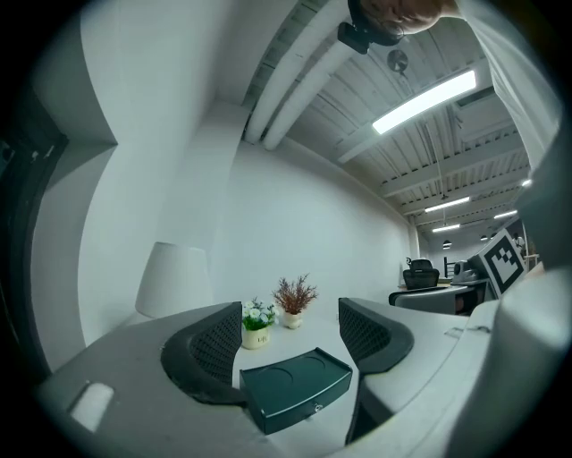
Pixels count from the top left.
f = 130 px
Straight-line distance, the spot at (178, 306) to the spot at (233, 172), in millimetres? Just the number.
1245
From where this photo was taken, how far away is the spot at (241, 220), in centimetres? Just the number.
115.7
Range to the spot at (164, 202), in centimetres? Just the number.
67.2
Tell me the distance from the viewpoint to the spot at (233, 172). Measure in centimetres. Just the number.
118.6
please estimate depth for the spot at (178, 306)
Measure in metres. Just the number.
0.212
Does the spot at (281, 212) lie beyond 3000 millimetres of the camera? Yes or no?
no
